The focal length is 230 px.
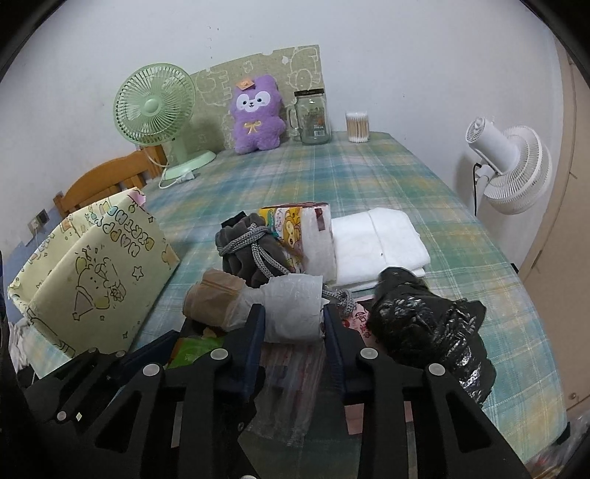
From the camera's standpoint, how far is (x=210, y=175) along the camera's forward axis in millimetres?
458

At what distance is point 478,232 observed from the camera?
18.7cm

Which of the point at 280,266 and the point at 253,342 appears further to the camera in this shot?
the point at 280,266

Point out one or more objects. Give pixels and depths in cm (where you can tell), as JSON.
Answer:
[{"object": "plaid table", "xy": [368, 172], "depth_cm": 32.9}, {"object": "folded white cloth", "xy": [375, 247], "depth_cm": 16.8}, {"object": "crumpled black bag", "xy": [427, 327], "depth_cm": 9.8}, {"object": "purple plush", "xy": [256, 114], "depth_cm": 47.8}, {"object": "glass jar", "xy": [313, 118]}, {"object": "green fan", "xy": [155, 107], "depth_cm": 36.4}]

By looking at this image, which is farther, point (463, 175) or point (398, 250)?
point (463, 175)

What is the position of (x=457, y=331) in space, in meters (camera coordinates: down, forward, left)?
(0.040, 0.089, -0.084)

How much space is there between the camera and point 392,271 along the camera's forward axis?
135 millimetres

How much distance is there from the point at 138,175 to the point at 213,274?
0.822m

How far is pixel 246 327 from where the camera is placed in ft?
0.318

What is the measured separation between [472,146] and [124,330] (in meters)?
0.753

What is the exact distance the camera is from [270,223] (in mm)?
153

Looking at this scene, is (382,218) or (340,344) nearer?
(340,344)

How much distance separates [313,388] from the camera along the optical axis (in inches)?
4.63

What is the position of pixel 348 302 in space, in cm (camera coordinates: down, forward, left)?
(3.1, 14.3, -3.6)

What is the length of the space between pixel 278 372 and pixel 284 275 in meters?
0.062

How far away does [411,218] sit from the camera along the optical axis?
0.737ft

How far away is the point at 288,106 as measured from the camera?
539mm

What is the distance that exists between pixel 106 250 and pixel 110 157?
86.8 cm
